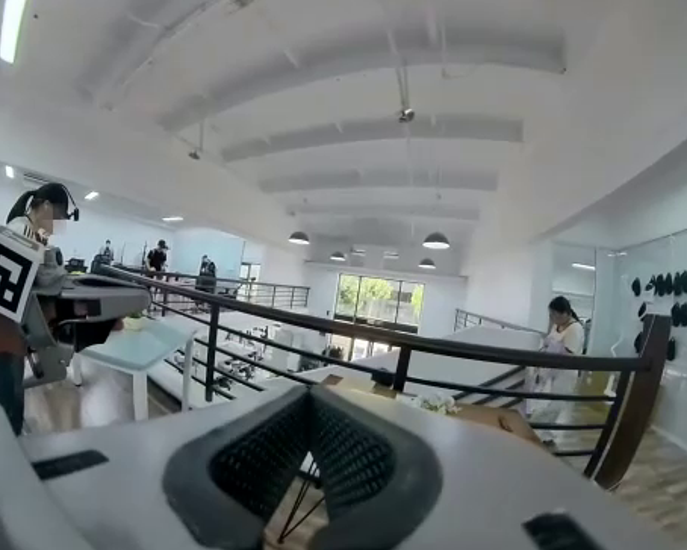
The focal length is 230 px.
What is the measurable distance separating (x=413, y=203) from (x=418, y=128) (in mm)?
2714

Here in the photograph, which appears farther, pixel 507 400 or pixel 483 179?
pixel 483 179

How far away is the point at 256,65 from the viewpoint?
2039 millimetres

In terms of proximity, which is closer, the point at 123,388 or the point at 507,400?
the point at 123,388

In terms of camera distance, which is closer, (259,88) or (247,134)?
(259,88)

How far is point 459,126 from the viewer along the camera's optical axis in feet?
9.73

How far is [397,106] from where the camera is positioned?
282.8 centimetres

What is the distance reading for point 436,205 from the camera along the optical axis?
5642 mm

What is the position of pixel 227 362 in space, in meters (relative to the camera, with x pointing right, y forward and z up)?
(-3.181, 5.679, -2.497)

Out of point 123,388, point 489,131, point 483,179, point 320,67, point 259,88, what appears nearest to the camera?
point 123,388

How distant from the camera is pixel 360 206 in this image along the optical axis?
6.12 metres

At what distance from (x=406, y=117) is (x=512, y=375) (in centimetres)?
288.4

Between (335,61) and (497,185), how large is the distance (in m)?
3.92

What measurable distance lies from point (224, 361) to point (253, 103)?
6118 millimetres

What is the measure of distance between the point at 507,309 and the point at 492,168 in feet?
8.71

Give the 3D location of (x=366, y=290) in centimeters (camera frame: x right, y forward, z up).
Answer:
(73.4, 714.2, -47.4)

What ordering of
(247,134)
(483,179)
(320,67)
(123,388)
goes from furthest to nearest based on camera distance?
(483,179) > (247,134) > (320,67) > (123,388)

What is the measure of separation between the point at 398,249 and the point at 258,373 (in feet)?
18.34

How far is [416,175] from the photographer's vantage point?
455.1cm

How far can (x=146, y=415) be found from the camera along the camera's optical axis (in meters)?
0.78

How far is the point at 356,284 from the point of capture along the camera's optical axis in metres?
7.17

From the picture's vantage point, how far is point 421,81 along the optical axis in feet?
7.40

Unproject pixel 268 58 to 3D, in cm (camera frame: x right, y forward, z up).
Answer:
(-79.5, 194.8, 253.1)
